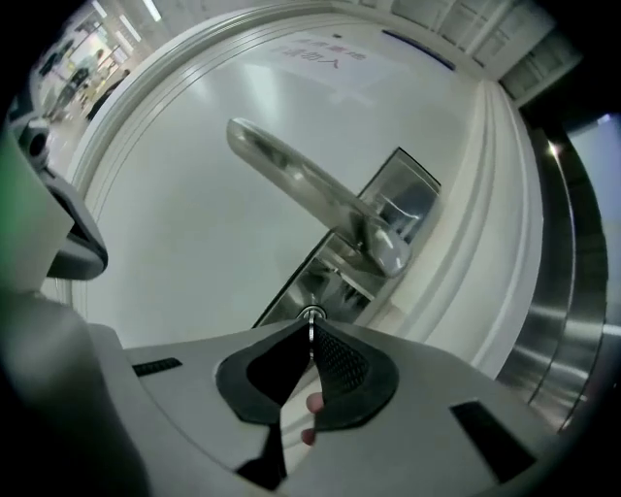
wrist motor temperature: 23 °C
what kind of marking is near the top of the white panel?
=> faint reddish handwritten-looking characters
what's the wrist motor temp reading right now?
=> The wrist motor temperature reads 23 °C.
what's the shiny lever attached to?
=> a shiny metal plate on the door
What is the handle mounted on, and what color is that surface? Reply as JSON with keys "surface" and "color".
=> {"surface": "door", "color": "white"}
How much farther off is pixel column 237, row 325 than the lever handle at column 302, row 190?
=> 6.0 centimetres
